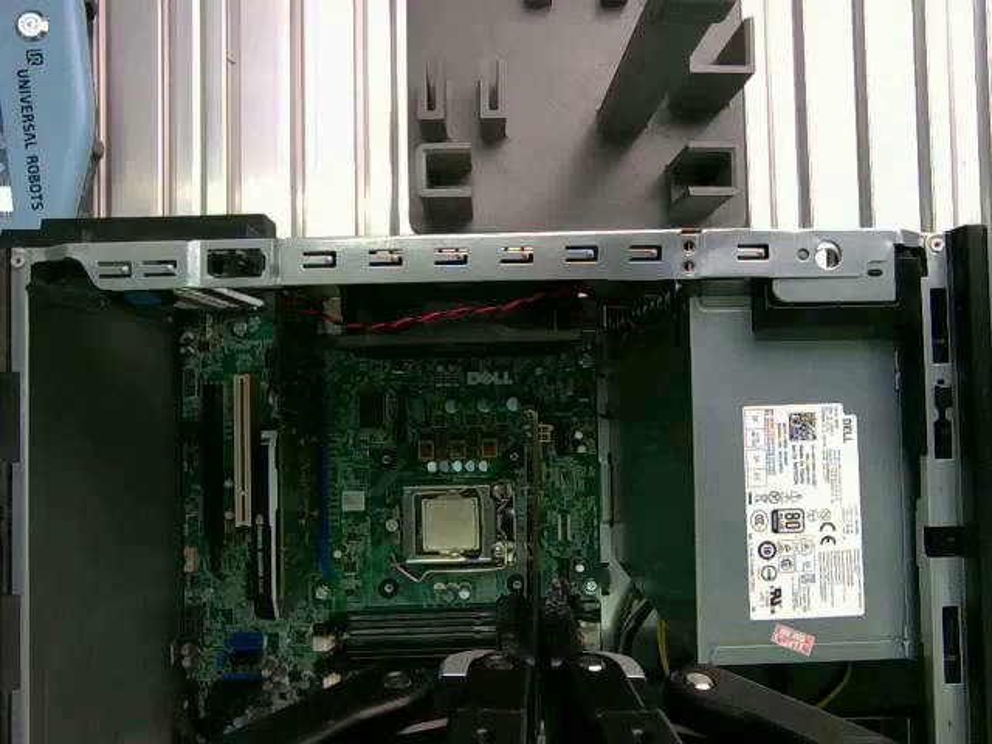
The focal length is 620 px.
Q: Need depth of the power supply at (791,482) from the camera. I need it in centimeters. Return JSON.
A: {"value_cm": 22.6}
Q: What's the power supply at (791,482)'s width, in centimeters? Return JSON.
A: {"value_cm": 7.8}
